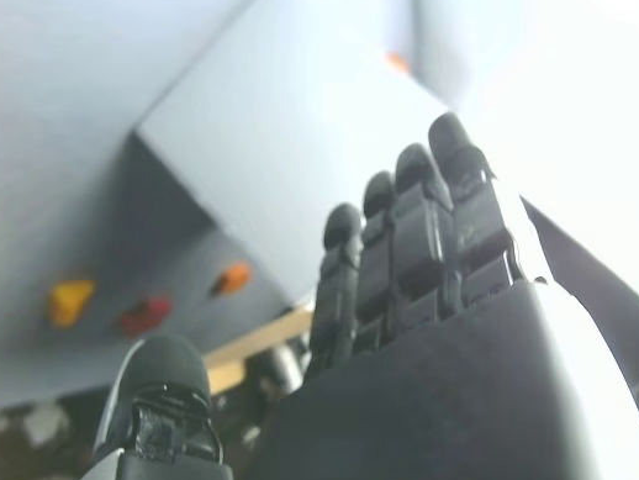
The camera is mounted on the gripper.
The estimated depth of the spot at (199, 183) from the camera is 26.8cm.
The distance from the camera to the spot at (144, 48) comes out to 25.8cm.
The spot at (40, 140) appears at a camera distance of 25.4cm.
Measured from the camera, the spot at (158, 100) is 28.8cm away.
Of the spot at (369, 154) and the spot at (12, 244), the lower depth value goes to the spot at (369, 154).
